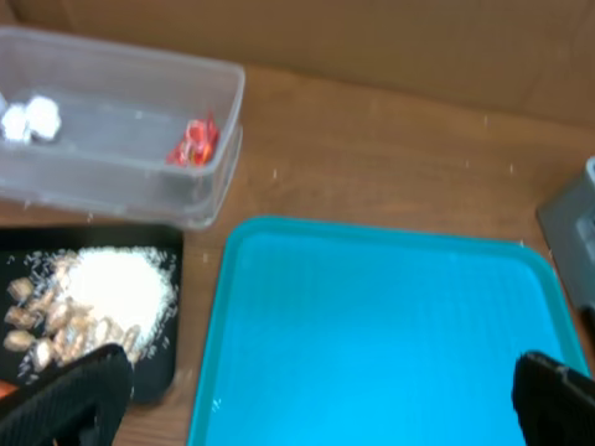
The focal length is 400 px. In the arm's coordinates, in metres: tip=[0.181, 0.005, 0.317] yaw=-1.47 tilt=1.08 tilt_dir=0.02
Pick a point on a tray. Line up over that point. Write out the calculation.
Tray: at (376, 323)
Spot straight below the gripper: below the picture
Gap right in the picture ≈ 0.112 m
Gap up in the picture ≈ 0.144 m
Picture right, in the arm's axes = (cos(yaw), sin(yaw)) = (cos(-1.47), sin(-1.47)) = (0.101, -0.995)
Picture up, in the arm's axes = (-sin(yaw), cos(yaw)) = (0.995, 0.101)
Move = gap right * picture right + gap up * picture up = 0.112 * (0.101, -0.995) + 0.144 * (0.995, 0.101) = (0.155, -0.097) m
New position = tip + move = (0.181, 0.005) + (0.155, -0.097) = (0.336, -0.092) m
Length of the move = sqrt(0.155^2 + (-0.097)^2) = 0.183 m
Lined up before the move (within 0.02 m)? 0.183 >= 0.02, so no
